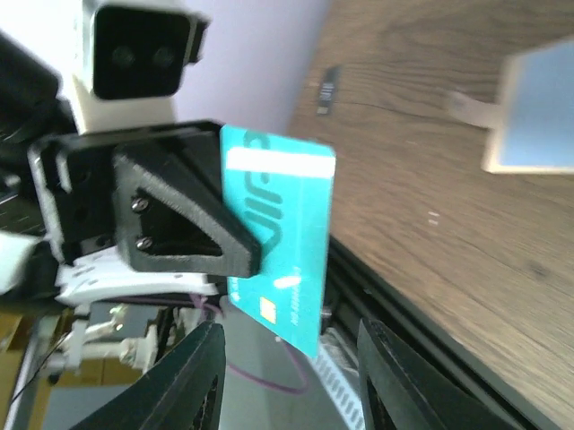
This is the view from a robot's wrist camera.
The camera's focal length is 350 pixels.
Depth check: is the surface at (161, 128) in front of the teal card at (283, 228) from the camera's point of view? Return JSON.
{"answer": false}
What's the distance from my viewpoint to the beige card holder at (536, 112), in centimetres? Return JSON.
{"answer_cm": 28}
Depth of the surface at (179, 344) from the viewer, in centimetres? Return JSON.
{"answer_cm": 8}
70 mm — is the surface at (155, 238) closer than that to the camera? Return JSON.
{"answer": false}
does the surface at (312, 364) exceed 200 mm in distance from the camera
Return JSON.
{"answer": true}
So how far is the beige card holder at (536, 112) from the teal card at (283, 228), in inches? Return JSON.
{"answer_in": 11}
